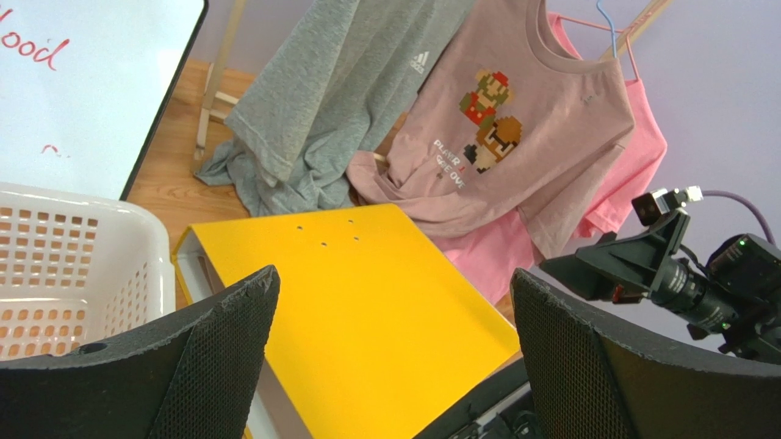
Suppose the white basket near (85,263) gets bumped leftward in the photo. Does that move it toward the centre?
no

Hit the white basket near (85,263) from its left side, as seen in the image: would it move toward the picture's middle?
yes

